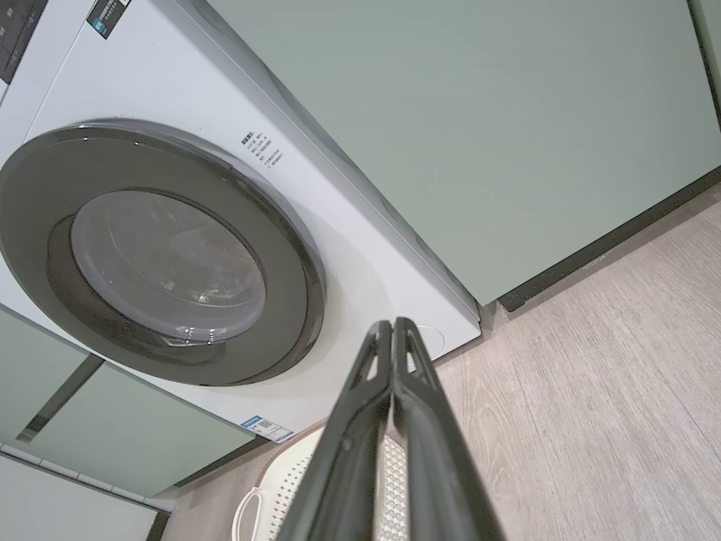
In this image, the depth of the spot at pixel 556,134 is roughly 468mm.
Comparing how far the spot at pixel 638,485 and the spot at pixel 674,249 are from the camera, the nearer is the spot at pixel 638,485.
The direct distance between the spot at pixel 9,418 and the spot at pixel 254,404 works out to 625mm.
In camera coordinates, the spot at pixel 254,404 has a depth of 846mm.
